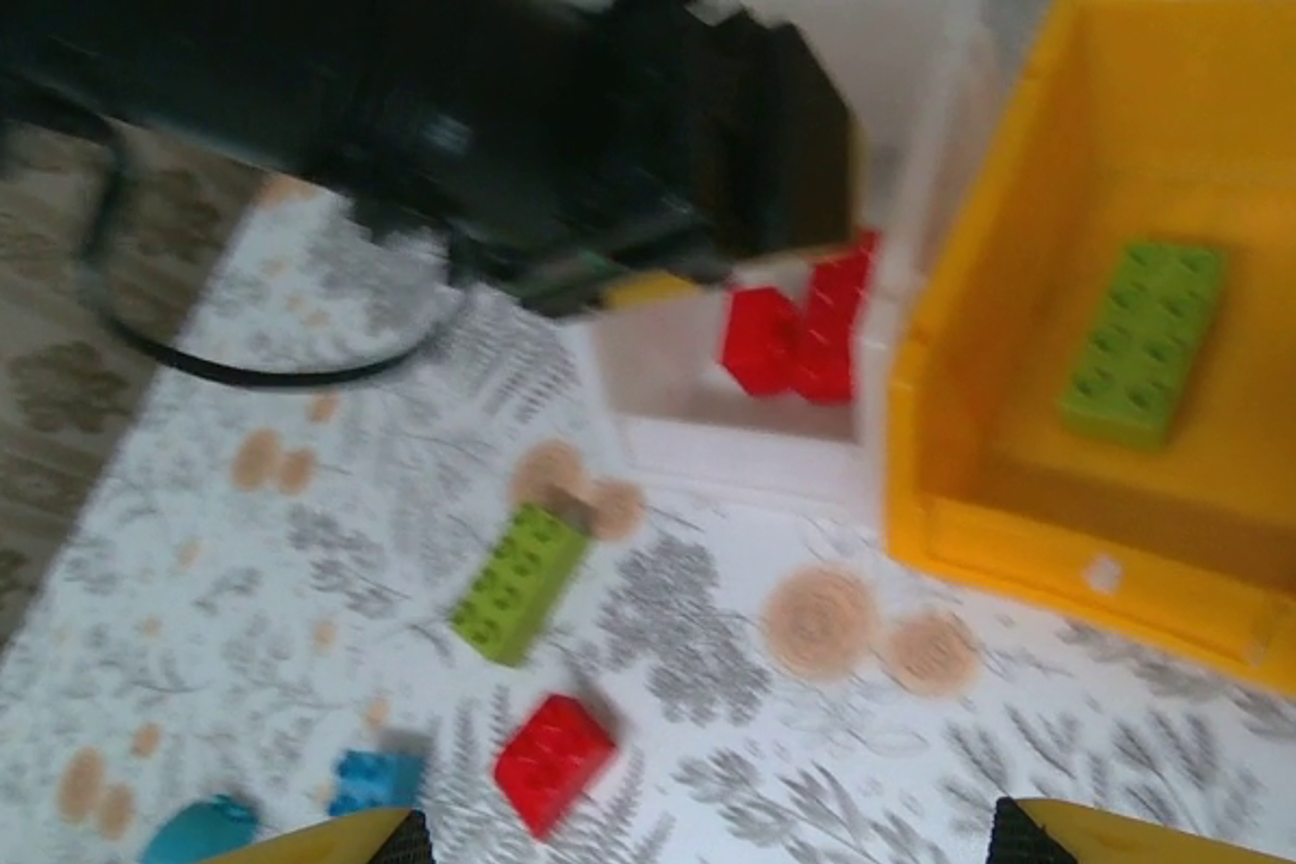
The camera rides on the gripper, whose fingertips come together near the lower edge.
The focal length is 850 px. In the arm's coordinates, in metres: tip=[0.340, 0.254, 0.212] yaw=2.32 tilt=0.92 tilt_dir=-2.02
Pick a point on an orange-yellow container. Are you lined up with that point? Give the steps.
Orange-yellow container: at (1223, 124)
Where the gripper would land if lowered vertically: (990, 859)
Gap right in the picture ≈ 0.108 m
Gap up in the picture ≈ 0.213 m
Picture right, in the arm's axes = (cos(yaw), sin(yaw)) = (cos(2.32), sin(2.32)) = (-0.681, 0.732)
Picture up, in the arm's axes = (-sin(yaw), cos(yaw)) = (-0.732, -0.681)
Move = gap right · picture right + gap up · picture up = 0.108 · (-0.681, 0.732) + 0.213 · (-0.732, -0.681) = (-0.229, -0.066) m
Target = tip + move = (0.340, 0.254) + (-0.229, -0.066) = (0.111, 0.188) m
Length of the move = √((-0.229)² + (-0.066)²) = 0.238 m
Lined up (within 0.02 m)? 0.238 ≥ 0.02, so no
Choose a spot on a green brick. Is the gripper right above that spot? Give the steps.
Green brick: at (1121, 396)
Where the gripper would land if lowered vertically: (990, 859)
Gap right in the picture ≈ 0.062 m
Gap up in the picture ≈ 0.132 m
Picture right, in the arm's axes = (cos(yaw), sin(yaw)) = (cos(2.32), sin(2.32)) = (-0.681, 0.732)
Picture up, in the arm's axes = (-sin(yaw), cos(yaw)) = (-0.732, -0.681)
Move = gap right · picture right + gap up · picture up = 0.062 · (-0.681, 0.732) + 0.132 · (-0.732, -0.681) = (-0.139, -0.045) m
Target = tip + move = (0.340, 0.254) + (-0.139, -0.045) = (0.201, 0.209) m
Length of the move = √((-0.139)² + (-0.045)²) = 0.146 m
Lined up (within 0.02 m)? 0.146 ≥ 0.02, so no
